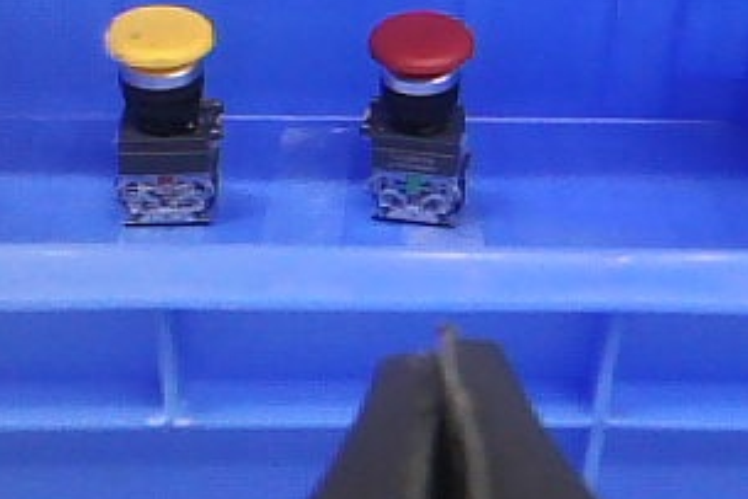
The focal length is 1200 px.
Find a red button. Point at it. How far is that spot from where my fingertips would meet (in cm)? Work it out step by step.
Where the fingertips would meet: at (443, 439), depth ≈ 11.7 cm
Red button: at (421, 45), depth ≈ 41.0 cm
Forward = object depth - fingertip depth = 41.0 - 11.7 = 29.3 cm
Right of the fingertips ≈ -0.6 cm
Down from the fingertips ≈ -5.5 cm
Total distance = sqrt(forward^2 + right^2 + down^2) = sqrt(29.3^2 + (-0.6)^2 + (-5.5)^2) = 29.8 cm
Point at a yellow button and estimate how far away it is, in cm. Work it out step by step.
Position in the image: (148, 38)
Opposite edges: (107, 39), (215, 39)
Span in the image = 215 - 107 = 108 px
Real span ≈ 3.5 cm
Depth = focal length * real span / span in the image = 1200 * 3.5 / 108 = 38.9 cm
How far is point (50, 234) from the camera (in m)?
0.423
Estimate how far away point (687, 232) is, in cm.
44.0
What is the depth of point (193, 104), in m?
0.410
